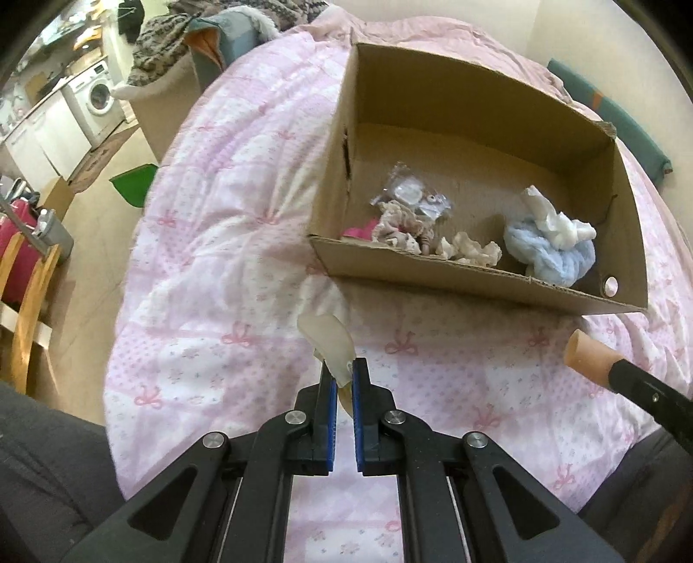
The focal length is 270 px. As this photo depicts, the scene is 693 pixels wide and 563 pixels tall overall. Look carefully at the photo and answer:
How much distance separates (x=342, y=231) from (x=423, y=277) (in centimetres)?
8.5

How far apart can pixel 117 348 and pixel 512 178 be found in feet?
1.37

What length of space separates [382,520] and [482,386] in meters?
0.12

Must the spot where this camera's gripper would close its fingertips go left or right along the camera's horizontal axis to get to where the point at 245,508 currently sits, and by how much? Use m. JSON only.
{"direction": "left", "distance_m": 0.022}

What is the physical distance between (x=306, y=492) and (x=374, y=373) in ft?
0.31

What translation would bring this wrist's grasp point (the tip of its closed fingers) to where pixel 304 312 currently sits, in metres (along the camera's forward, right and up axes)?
(0.063, -0.028, 0.022)

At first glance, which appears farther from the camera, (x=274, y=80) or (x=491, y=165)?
(x=274, y=80)

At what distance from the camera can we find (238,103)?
0.27 meters

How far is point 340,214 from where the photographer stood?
202 mm

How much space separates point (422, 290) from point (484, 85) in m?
0.20

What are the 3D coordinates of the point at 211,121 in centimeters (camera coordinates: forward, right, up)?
(25.7, -16.9, 22.2)

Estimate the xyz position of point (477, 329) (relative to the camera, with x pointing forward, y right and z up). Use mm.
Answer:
(193, 106, -28)

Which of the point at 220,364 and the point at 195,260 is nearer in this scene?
the point at 220,364

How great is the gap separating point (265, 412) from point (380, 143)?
26.3cm

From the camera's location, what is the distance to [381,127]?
242 mm

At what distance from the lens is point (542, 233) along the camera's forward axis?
0.576ft

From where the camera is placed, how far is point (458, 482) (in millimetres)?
60

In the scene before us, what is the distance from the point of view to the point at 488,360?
182 millimetres

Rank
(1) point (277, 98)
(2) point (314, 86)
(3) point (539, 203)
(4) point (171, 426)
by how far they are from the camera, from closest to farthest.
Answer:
1. (4) point (171, 426)
2. (3) point (539, 203)
3. (1) point (277, 98)
4. (2) point (314, 86)

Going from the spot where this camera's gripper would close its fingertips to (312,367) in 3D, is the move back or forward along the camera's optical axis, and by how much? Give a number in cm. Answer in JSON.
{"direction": "forward", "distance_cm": 4.6}

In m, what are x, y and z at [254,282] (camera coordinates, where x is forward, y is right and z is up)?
(0.197, -0.069, 0.009)

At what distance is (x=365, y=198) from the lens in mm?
230

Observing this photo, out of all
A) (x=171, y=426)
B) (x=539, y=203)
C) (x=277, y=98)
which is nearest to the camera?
(x=171, y=426)

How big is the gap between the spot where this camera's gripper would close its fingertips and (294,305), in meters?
0.08

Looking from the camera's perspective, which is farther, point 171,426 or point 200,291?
point 200,291

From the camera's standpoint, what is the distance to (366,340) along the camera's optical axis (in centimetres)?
18.8

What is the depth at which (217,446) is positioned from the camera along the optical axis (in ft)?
0.21
